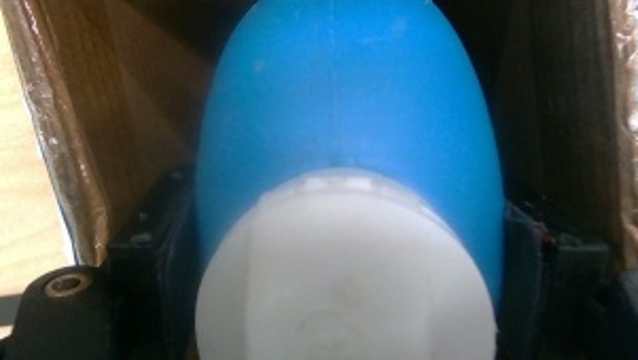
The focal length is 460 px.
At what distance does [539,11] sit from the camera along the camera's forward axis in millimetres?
94

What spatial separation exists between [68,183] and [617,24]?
9.6 cm

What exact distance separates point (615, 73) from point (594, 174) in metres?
0.020

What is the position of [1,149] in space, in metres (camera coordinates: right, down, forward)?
(-0.200, -0.019, 0.274)

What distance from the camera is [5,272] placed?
297 millimetres

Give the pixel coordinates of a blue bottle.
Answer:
[348,123]

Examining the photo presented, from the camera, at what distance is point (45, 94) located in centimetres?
8.0

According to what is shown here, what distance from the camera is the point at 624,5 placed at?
2.74 inches

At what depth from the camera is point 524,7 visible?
0.100 meters

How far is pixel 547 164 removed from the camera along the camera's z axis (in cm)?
8.5

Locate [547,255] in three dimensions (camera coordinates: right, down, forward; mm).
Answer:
(35, 12, 73)

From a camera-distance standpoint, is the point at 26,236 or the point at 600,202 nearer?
the point at 600,202

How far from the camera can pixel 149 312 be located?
7.1cm

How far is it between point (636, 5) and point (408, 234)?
0.162 feet

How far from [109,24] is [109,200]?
0.049 meters

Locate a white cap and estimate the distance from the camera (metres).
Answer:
(346, 301), 0.058 metres

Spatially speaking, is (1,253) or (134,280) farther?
(1,253)

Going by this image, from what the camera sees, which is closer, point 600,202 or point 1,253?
point 600,202

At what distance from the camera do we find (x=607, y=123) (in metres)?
0.076
